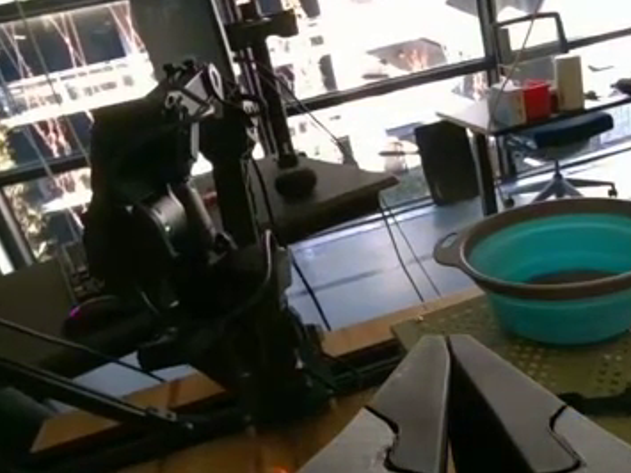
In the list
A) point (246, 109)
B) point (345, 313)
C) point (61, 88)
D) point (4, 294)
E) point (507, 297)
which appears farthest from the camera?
point (61, 88)

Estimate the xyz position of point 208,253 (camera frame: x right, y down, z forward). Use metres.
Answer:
(-0.090, 0.015, 0.516)

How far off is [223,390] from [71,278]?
1.846ft

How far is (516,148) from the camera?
3320 millimetres

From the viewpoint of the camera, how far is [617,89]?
2.475 meters

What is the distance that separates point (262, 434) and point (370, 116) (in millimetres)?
3295

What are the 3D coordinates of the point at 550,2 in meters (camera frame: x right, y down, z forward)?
(1.575, -1.576, 3.706)

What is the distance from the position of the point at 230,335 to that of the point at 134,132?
18.9 cm

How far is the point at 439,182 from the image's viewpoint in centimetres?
372.4

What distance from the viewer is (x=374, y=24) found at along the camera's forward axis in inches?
145.68

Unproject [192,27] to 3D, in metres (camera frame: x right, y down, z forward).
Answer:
(-0.222, -0.388, 1.119)

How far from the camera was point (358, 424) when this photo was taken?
68mm

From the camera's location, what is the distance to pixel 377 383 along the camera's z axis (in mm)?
772

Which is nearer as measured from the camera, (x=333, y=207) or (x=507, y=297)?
(x=507, y=297)

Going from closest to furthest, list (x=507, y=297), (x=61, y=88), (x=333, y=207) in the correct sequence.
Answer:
1. (x=507, y=297)
2. (x=333, y=207)
3. (x=61, y=88)

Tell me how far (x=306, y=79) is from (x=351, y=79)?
0.288 m

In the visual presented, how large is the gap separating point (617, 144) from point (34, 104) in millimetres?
3830

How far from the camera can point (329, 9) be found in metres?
3.654

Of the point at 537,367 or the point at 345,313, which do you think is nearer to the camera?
the point at 537,367

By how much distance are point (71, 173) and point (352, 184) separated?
117.67 inches

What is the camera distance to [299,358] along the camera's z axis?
75.8 centimetres

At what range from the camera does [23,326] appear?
3.561ft

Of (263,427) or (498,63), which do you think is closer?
(263,427)
